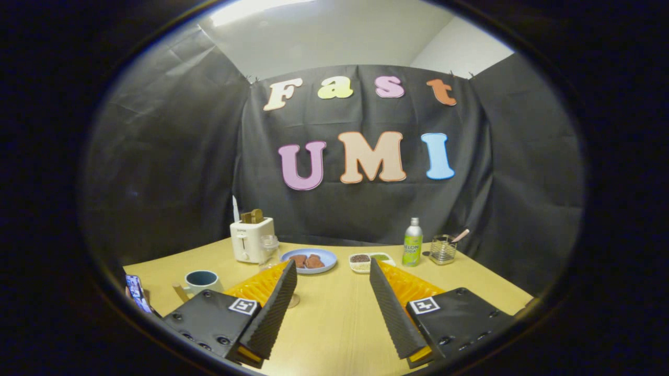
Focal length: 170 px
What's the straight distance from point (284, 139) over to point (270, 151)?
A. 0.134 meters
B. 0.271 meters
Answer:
A.
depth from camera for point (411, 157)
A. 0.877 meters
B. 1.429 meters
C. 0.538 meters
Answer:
A.
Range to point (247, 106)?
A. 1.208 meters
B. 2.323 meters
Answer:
A.
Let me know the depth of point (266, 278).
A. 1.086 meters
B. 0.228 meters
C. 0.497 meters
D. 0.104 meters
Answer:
D.
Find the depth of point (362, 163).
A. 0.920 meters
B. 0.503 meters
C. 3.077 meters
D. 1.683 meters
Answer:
A.
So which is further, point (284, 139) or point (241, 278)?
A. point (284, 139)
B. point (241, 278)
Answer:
A.
